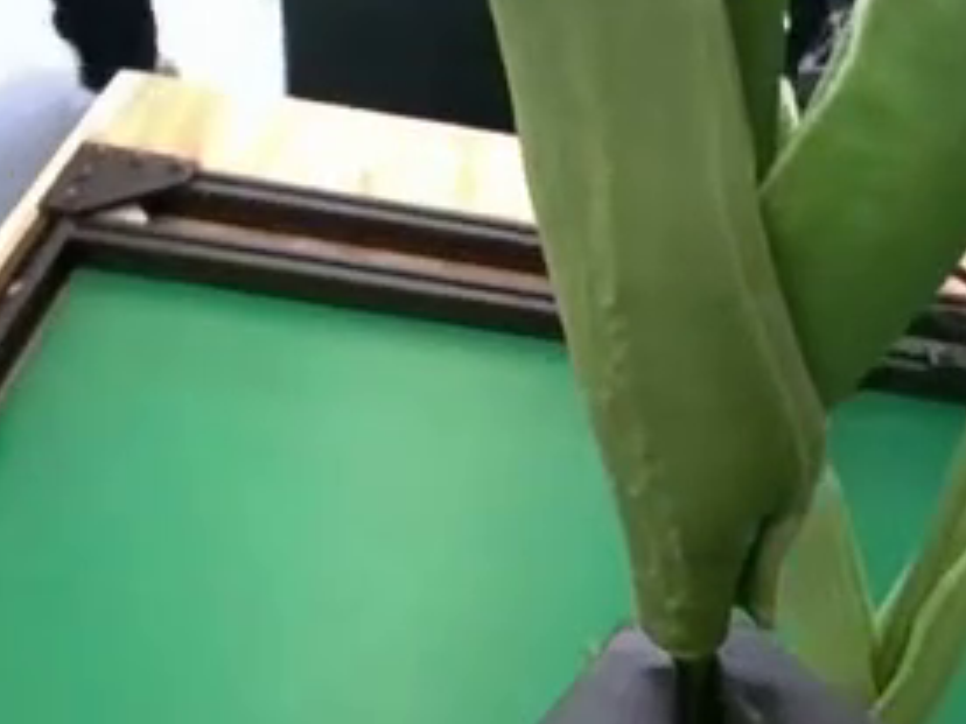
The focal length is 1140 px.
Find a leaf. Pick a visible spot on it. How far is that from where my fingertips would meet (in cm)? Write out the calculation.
Where the fingertips would meet: at (690, 681), depth ≈ 11.0 cm
Leaf: at (701, 299), depth ≈ 8.5 cm
Forward = object depth − fingertip depth = 8.5 − 11.0 = -2.5 cm
Right of the fingertips ≈ -0.1 cm
Down from the fingertips ≈ -3.3 cm
Distance = √(forward² + right² + down²) = √((-2.5)² + (-0.1)² + (-3.3)²) = 4.1 cm
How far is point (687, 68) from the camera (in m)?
0.079
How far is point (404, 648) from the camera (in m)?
0.426
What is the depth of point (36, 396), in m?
0.481
